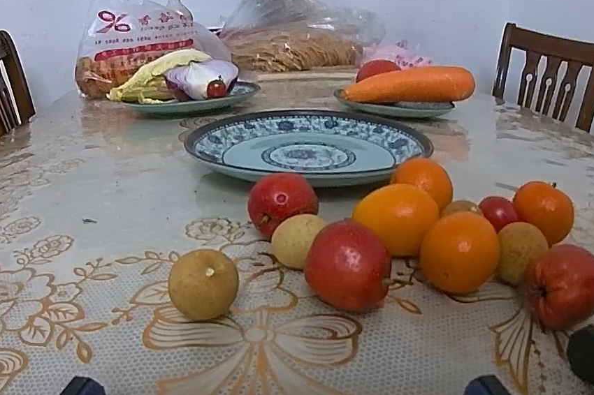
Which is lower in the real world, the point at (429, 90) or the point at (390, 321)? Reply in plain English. It's the point at (390, 321).
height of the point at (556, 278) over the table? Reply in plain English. Its height is 0.9 in.
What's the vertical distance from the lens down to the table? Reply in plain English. The camera is at 3.8 in.
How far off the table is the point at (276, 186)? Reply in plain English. It's 1.1 in up.
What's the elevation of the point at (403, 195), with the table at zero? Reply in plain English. Its height is 1.2 in.
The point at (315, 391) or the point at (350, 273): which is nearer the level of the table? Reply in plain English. It's the point at (315, 391).
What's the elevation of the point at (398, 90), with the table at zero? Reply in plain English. Its height is 1.3 in.
